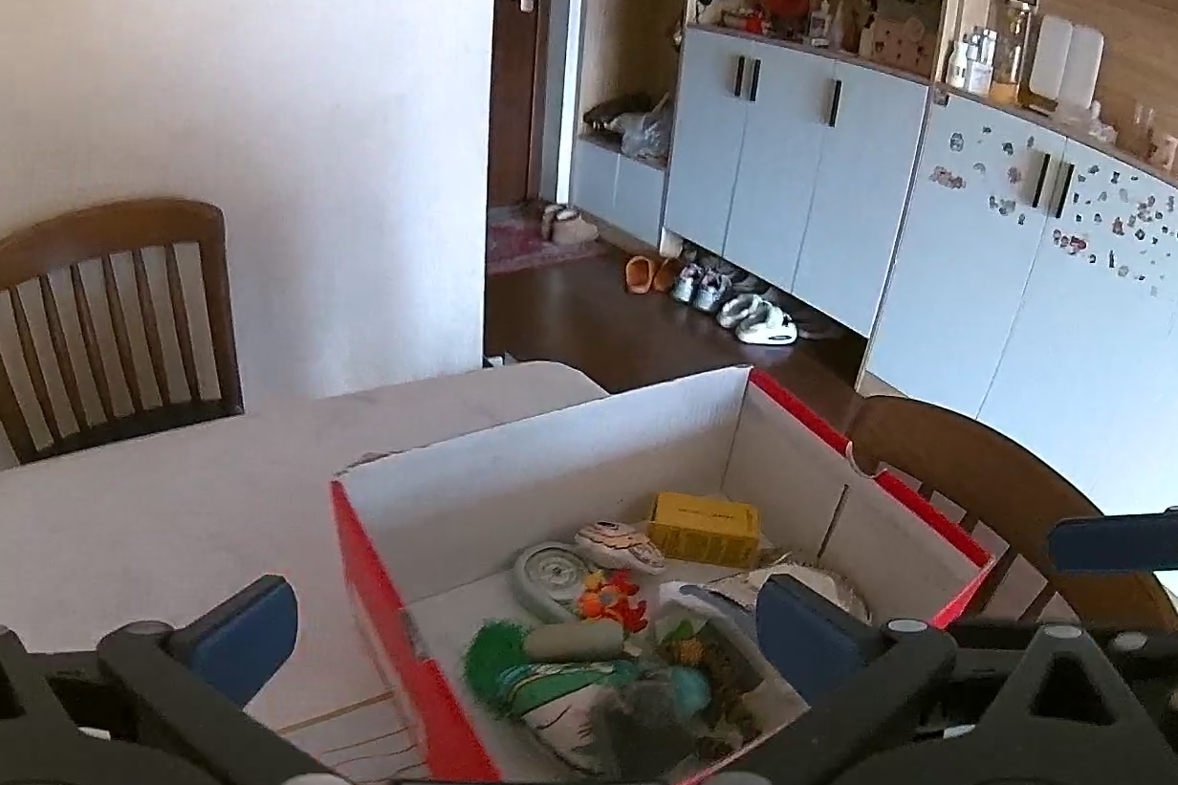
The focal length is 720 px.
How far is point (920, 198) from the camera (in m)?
1.673
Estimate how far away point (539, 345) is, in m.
2.219
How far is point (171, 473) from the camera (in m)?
0.491
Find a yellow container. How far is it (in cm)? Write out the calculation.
Pixel: (708, 531)
Edge pixels: (700, 561), (710, 499)
Size in the image = sqrt((710 - 700)^2 + (561 - 499)^2) = 63 px
True size: about 4.0 cm
Depth = focal length * true size / size in the image = 720 * 4.0 / 63 = 45.7 cm
